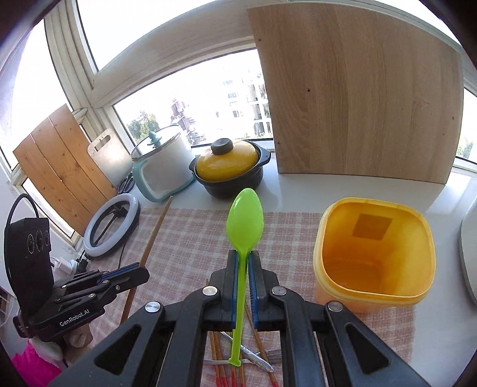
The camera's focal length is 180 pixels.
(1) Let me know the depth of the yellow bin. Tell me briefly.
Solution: The camera sees the yellow bin at a depth of 22.8 cm.
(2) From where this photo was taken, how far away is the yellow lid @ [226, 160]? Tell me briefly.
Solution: From where the picture was taken, the yellow lid @ [226, 160] is about 38.0 cm away.
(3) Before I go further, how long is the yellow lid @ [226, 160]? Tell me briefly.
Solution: The length of the yellow lid @ [226, 160] is about 14.3 cm.
